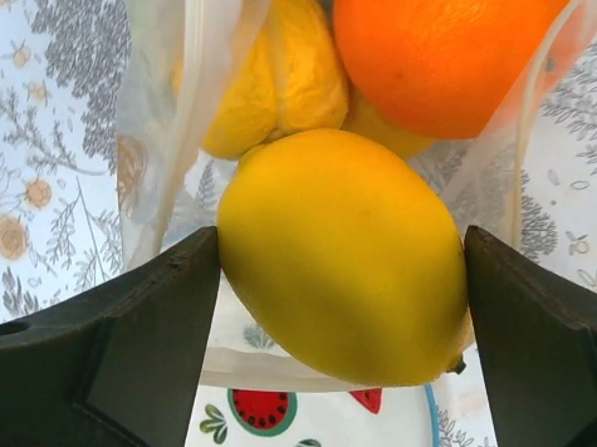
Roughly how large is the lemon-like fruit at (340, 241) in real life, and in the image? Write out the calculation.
Actual size ~ 6.9 cm
Endpoints: (333, 131), (351, 382)
Size in the image = sqrt((351 - 333)**2 + (382 - 131)**2) = 252 px
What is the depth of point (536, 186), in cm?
24.0
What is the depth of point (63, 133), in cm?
32.0
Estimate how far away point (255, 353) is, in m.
0.27
